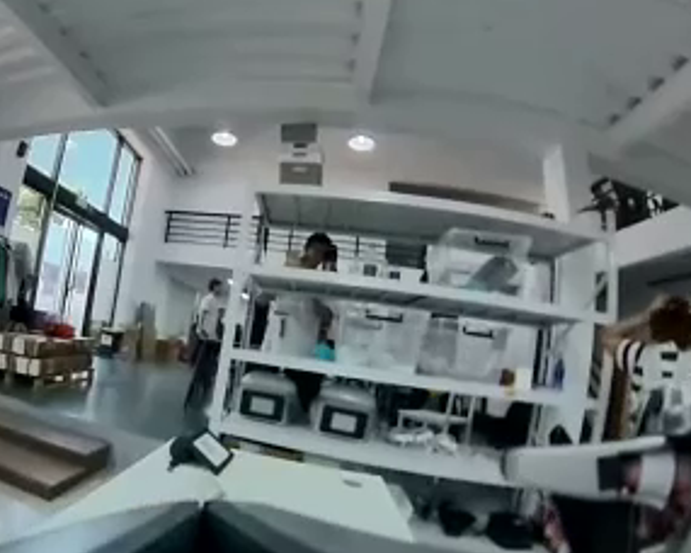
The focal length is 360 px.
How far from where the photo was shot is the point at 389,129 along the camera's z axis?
2640 mm

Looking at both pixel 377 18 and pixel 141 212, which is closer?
pixel 377 18

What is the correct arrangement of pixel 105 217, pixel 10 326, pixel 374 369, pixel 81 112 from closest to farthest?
1. pixel 374 369
2. pixel 81 112
3. pixel 10 326
4. pixel 105 217

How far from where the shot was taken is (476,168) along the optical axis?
25.046ft

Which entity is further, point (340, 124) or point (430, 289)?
point (340, 124)

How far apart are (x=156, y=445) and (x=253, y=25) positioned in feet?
8.990

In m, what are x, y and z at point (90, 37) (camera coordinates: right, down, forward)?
(-1.484, -1.660, 1.801)

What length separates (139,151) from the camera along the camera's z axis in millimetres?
6259

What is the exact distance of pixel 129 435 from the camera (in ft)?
6.534

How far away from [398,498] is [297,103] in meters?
2.453

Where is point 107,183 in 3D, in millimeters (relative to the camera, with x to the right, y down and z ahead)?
(-4169, -1871, 5668)

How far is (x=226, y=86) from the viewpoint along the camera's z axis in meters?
2.419

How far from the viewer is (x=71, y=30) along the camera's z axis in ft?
5.554

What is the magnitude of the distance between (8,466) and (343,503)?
1972mm

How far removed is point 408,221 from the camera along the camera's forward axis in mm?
2142

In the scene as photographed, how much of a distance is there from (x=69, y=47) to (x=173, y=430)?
9.319ft

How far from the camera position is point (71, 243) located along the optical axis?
4.684 m

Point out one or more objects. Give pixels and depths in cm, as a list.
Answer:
- table (316, 496): 74.9 cm
